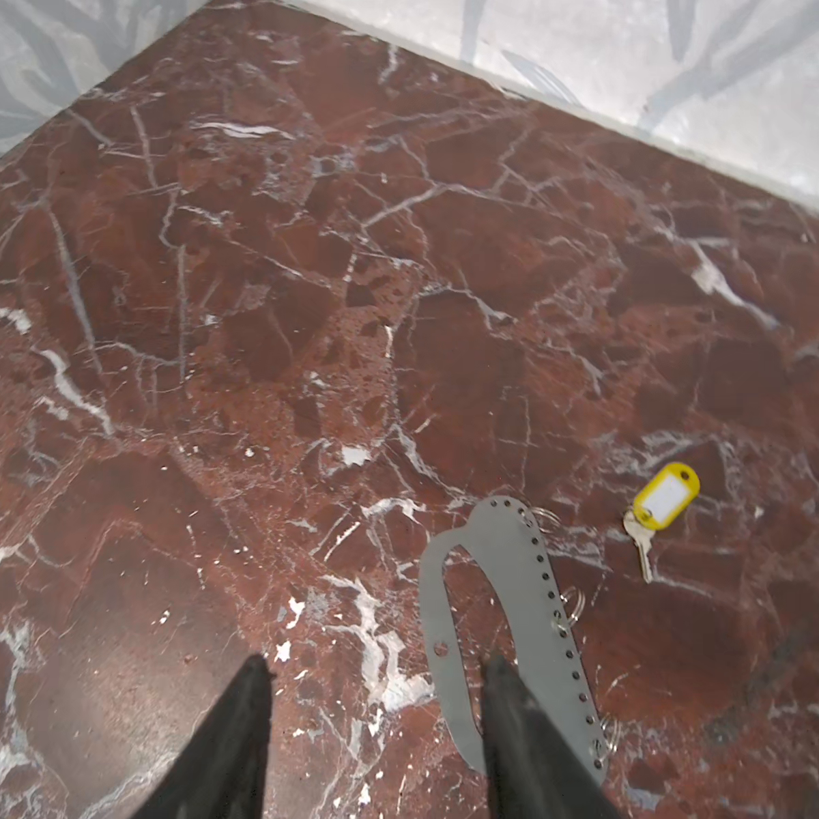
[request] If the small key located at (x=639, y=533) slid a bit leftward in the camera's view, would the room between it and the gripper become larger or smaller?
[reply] Smaller
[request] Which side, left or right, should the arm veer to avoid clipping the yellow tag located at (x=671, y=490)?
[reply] Left
